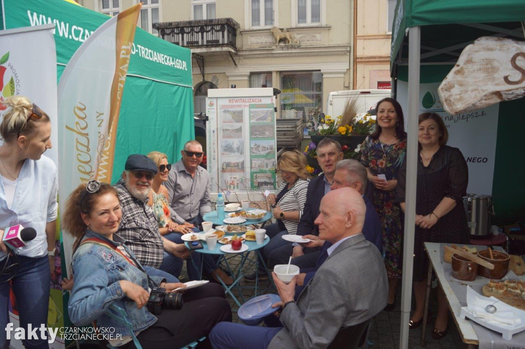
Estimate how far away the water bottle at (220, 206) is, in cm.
435.5
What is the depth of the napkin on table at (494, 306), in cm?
190.7
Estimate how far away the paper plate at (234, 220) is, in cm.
423.0
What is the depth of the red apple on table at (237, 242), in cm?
330.7
